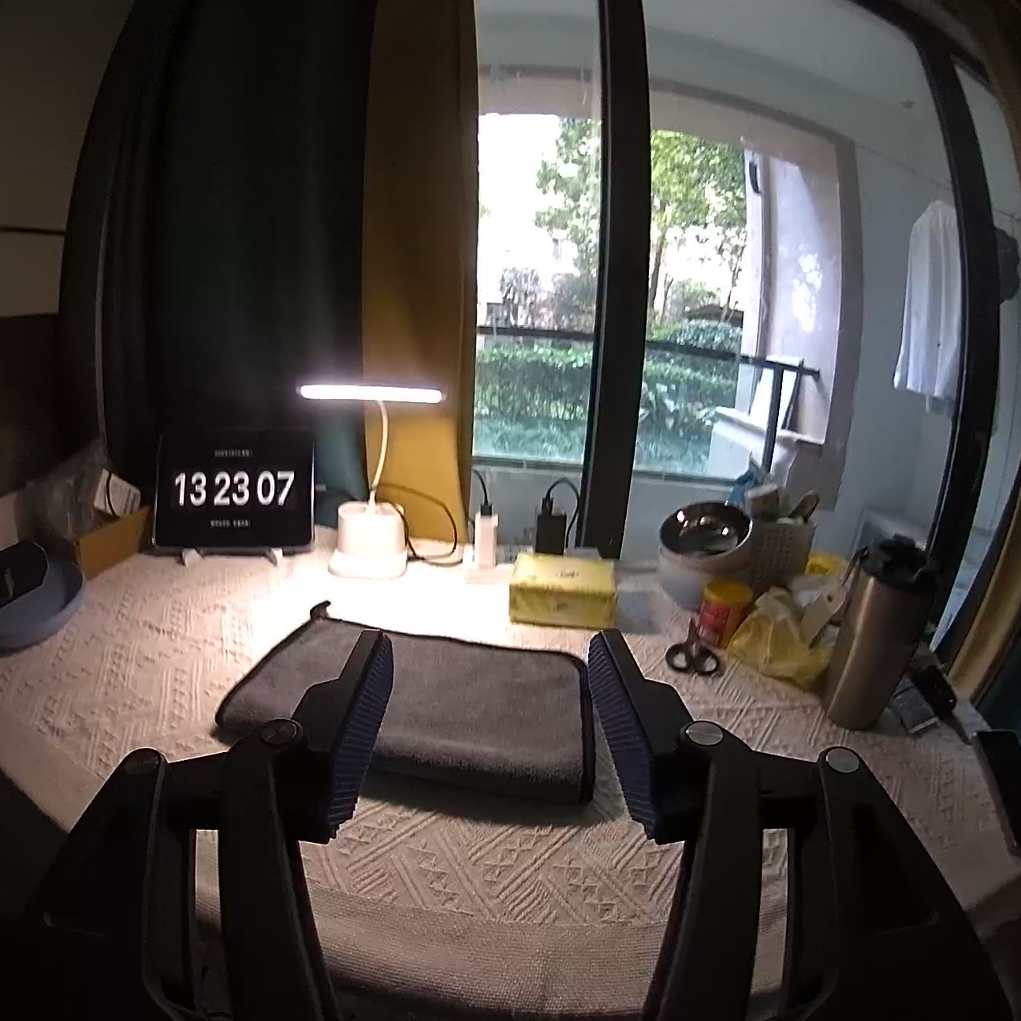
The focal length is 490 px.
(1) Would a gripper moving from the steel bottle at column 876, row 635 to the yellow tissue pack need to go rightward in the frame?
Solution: no
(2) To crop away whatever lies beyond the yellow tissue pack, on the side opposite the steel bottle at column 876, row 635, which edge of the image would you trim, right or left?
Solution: left
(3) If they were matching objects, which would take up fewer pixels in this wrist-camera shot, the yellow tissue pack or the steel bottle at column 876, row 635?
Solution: the yellow tissue pack
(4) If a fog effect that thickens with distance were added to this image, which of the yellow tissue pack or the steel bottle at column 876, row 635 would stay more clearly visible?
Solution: the steel bottle
